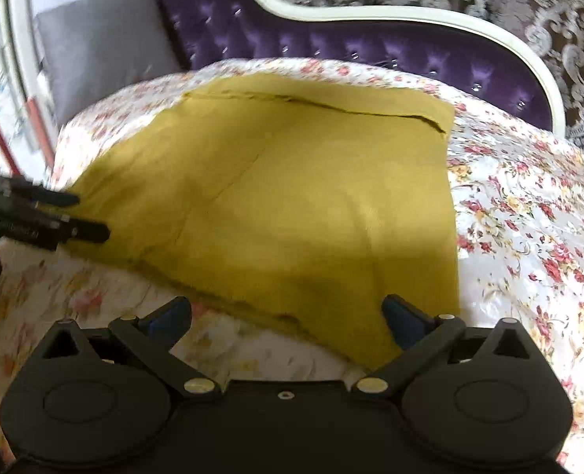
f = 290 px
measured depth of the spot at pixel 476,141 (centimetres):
33.1
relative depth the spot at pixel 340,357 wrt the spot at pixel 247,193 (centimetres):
-10.5
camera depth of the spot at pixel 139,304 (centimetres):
15.4
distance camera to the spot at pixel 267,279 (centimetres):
15.8
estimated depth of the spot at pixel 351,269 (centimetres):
15.8
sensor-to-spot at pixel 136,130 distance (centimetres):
34.6
